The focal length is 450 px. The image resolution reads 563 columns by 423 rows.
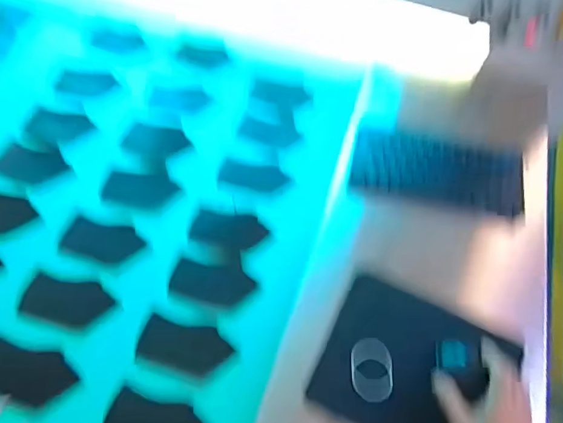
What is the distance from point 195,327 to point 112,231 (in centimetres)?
19.9

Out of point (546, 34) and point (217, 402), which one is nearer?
point (217, 402)

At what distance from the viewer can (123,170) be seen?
0.757 meters

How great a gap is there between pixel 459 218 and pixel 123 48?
705 mm

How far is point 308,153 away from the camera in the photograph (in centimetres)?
78.1

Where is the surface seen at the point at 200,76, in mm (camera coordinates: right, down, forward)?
(-160, -266, 893)

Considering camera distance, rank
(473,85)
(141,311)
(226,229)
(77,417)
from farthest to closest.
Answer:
(473,85) → (226,229) → (141,311) → (77,417)

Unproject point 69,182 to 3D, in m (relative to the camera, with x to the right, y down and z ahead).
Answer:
(-0.346, -0.048, 0.742)

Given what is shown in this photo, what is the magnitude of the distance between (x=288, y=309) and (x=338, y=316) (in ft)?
0.229

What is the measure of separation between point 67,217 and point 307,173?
1.267 ft

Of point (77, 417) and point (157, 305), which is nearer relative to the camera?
point (77, 417)

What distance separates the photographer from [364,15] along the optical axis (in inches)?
39.21

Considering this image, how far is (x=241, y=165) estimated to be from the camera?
78.3 centimetres

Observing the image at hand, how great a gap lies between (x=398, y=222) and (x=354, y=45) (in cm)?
49.0

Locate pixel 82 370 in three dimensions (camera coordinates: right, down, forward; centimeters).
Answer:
(-25.5, 20.4, 58.3)

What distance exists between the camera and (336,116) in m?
0.818

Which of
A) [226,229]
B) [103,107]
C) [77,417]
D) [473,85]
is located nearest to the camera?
[77,417]

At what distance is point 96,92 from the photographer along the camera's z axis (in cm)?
84.2

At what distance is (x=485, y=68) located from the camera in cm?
92.3

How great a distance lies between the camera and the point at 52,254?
26.28 inches

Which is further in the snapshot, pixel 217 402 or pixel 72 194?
pixel 72 194

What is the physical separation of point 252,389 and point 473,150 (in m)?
0.510

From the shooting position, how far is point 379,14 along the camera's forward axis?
98.4cm
